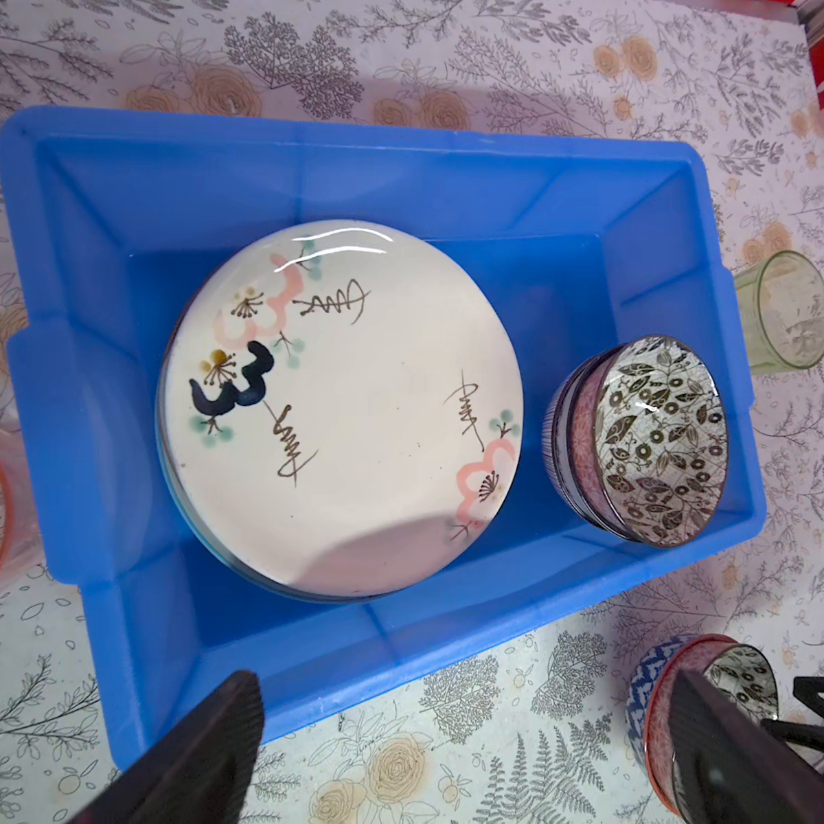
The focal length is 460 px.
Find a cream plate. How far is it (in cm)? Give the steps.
Location: (339, 387)
Edge pixels: (158, 409), (522, 409)
Span in pixels = 522 − 158 = 364 px
Physical span ≈ 20.1 cm
Distance = focal length × physical span / span in pixels = 460 × 20.1 / 364 = 25.4 cm
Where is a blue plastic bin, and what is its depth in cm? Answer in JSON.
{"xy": [573, 224], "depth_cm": 35.7}
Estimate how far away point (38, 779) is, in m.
0.237
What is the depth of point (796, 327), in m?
0.342
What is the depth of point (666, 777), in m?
0.302
